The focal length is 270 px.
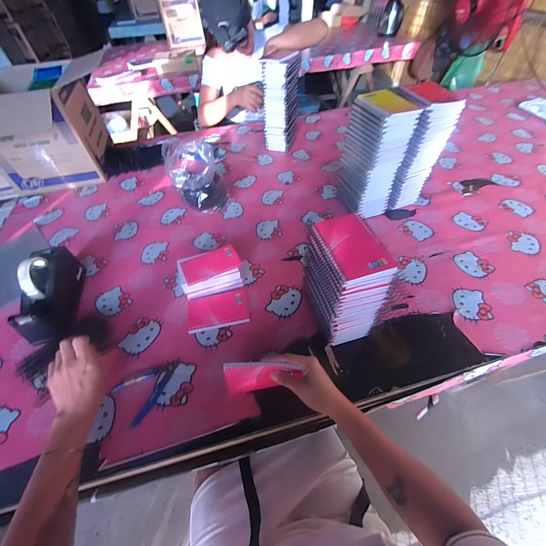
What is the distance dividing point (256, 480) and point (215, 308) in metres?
0.360

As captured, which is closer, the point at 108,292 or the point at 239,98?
the point at 108,292

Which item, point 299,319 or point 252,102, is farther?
point 252,102

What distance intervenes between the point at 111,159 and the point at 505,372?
187.0 centimetres

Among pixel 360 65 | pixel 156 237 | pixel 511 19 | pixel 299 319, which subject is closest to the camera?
pixel 299 319

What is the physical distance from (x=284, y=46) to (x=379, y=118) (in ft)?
2.186

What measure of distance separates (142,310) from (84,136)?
2.275 feet

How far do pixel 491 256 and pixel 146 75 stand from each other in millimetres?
2395

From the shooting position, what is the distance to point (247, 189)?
0.916m

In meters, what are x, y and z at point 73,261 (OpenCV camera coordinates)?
(-0.488, -0.029, 0.658)

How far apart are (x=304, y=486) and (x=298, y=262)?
479 millimetres

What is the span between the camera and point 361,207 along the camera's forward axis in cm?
75.2

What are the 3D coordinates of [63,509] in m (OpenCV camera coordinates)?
(-0.271, 0.306, 0.347)

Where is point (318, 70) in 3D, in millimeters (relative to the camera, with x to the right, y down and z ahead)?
(352, -1585, 2104)

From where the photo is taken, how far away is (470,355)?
0.523 metres

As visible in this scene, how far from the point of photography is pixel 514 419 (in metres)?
1.254

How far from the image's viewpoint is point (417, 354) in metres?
0.533

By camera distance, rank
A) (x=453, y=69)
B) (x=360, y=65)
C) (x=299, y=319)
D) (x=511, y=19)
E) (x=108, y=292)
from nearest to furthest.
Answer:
(x=299, y=319)
(x=108, y=292)
(x=511, y=19)
(x=453, y=69)
(x=360, y=65)

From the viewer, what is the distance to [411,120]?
0.591m

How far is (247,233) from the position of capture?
2.527ft

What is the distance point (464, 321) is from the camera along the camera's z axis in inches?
22.36

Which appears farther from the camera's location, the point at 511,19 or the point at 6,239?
the point at 511,19

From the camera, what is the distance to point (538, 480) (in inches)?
44.63
